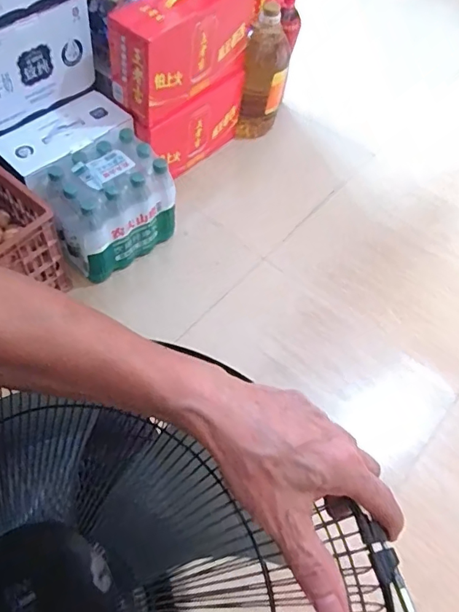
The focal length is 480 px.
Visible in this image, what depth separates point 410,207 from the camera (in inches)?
51.44

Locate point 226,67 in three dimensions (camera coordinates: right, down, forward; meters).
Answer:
(-0.016, -0.595, 1.214)

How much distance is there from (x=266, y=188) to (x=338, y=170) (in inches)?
8.27

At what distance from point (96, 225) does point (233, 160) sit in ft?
1.664

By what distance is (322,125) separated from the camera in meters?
1.436

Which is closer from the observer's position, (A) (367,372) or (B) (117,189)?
(B) (117,189)

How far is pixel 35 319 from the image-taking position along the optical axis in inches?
10.80

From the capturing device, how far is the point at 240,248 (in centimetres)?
118.0

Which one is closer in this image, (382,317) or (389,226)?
(382,317)

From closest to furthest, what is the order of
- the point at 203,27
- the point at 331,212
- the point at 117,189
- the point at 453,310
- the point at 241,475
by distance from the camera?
1. the point at 241,475
2. the point at 117,189
3. the point at 203,27
4. the point at 453,310
5. the point at 331,212

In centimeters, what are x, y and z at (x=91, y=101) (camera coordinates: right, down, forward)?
(-32.5, -47.2, 107.7)

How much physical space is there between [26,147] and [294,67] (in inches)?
37.02

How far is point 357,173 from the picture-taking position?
1.345m

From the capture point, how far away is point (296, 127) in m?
1.407

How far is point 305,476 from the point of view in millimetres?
283

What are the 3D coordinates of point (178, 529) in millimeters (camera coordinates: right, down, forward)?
(-39, 160, 342)

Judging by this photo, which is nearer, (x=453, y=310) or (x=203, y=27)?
(x=203, y=27)

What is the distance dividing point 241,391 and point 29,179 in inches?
33.91

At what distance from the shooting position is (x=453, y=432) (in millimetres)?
1008

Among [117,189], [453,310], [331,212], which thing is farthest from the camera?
[331,212]

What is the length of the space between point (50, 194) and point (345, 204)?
0.738 m

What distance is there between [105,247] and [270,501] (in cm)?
80.6

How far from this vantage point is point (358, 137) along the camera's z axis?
144.3cm
